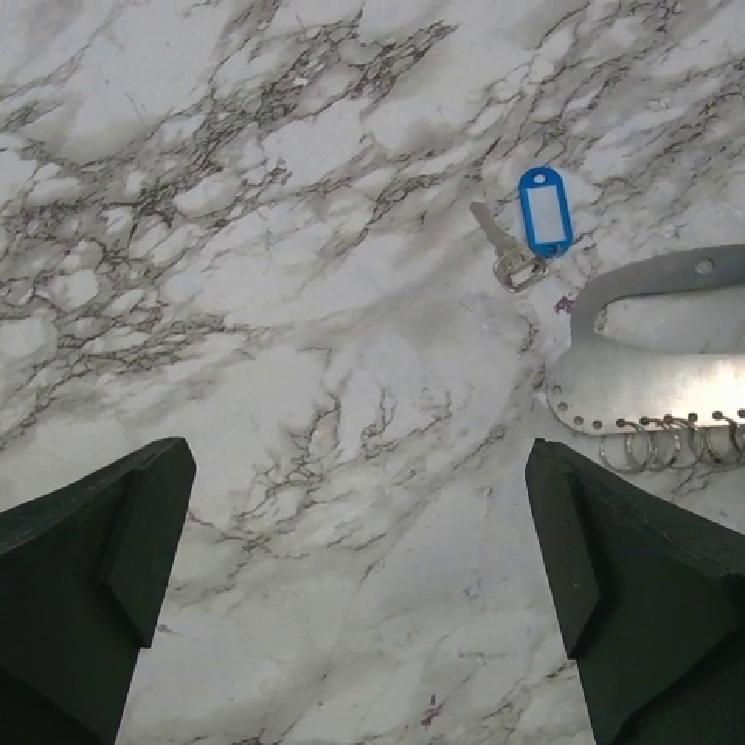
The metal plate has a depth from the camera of 28.5 cm.
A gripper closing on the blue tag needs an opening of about 2.1 cm.
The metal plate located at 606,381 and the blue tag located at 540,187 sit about 10.3 cm from each other.
